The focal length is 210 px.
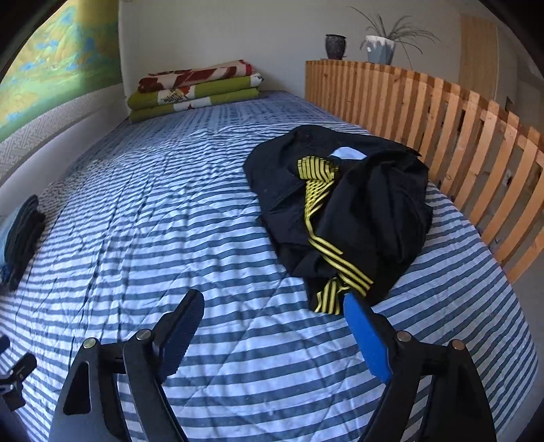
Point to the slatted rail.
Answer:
(442,112)

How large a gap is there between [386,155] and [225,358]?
1.016ft

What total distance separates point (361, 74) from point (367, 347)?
0.860 meters

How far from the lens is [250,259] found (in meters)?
0.251

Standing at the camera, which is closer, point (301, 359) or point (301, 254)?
point (301, 359)

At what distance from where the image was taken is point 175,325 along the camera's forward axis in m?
0.073

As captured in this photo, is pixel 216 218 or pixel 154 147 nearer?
pixel 216 218

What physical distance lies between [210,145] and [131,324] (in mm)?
464

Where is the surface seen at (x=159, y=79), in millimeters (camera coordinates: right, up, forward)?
(-693, 955, 869)

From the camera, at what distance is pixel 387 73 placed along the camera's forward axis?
17.09 inches

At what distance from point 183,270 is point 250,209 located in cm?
13.3

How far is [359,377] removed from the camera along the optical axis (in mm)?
150

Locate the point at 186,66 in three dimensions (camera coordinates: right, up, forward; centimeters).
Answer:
(-68.5, 133.6, 114.6)

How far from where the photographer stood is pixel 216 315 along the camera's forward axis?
0.202m

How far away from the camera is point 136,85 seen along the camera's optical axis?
1.103 m

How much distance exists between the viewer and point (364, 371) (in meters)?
0.153

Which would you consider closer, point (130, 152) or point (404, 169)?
point (404, 169)

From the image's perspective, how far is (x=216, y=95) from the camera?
1.028 metres
